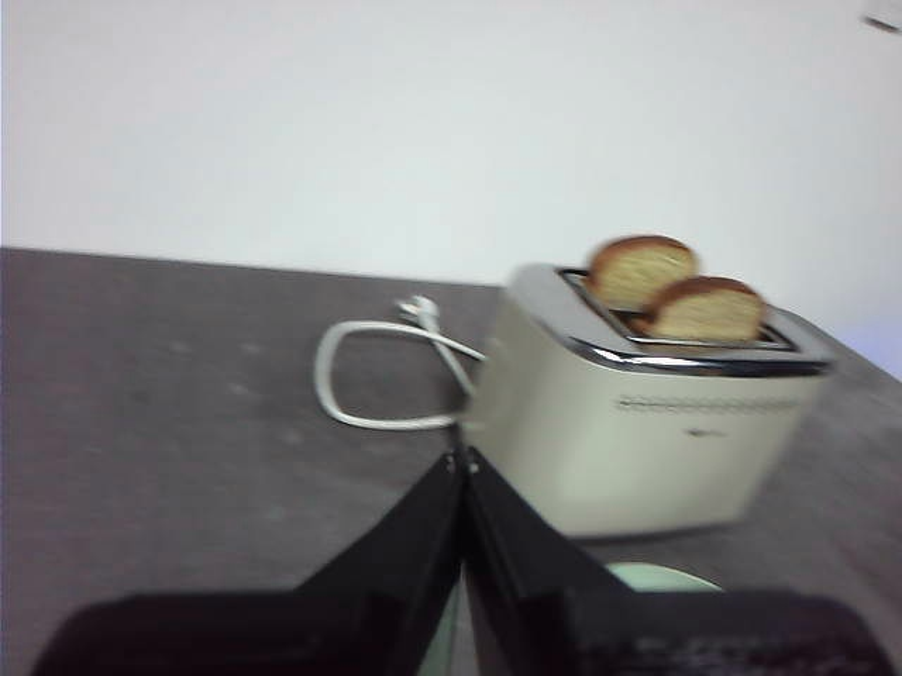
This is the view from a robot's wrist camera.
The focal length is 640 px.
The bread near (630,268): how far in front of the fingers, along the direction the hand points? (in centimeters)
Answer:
For the fingertips to be even with the bread near (630,268), the arm must advance 36.6 cm.
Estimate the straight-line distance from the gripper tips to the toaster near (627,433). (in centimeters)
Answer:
The distance separating the toaster near (627,433) from the fingertips is 32.7 cm.
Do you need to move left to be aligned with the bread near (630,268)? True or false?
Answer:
false
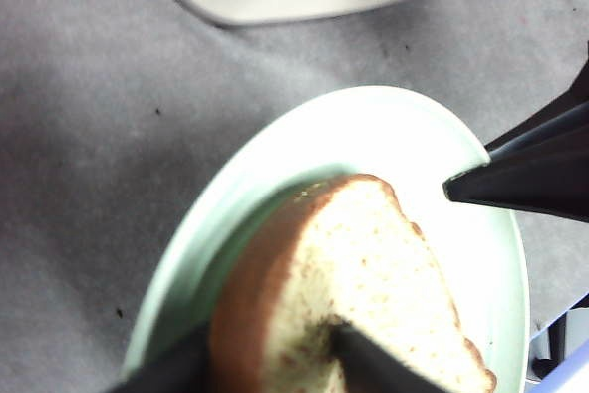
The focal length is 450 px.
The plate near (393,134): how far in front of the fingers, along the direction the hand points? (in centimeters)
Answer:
For the fingertips to be even with the plate near (393,134), the arm must advance 6.6 cm.
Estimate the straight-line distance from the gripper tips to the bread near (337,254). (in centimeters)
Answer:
The distance separating the bread near (337,254) from the fingertips is 2.9 cm.
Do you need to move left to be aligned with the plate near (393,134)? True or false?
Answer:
false
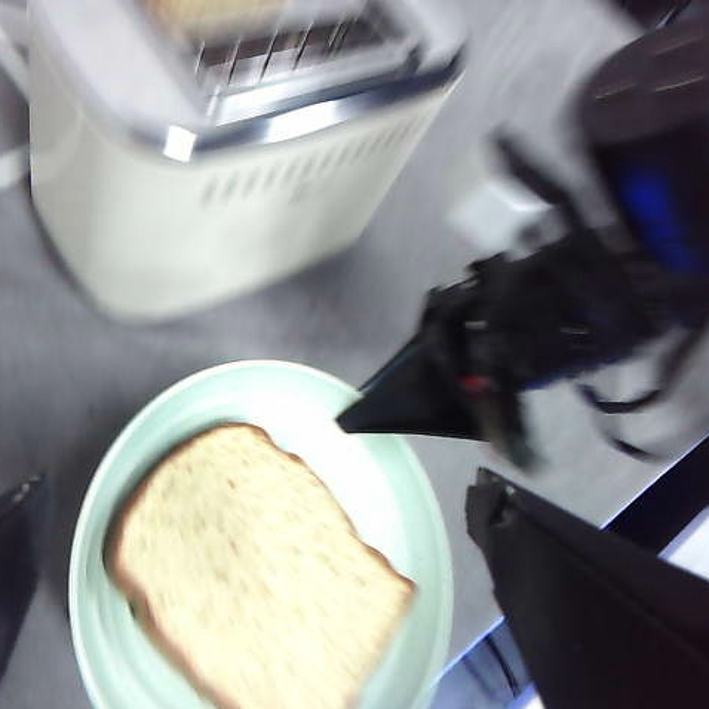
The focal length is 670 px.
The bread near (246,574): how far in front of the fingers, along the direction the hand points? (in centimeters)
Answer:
For the fingertips to be even with the bread near (246,574), the arm must advance 13.0 cm.
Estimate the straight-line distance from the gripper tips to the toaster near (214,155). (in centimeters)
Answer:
The distance separating the toaster near (214,155) from the fingertips is 24.5 cm.
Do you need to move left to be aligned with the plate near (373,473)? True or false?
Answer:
false
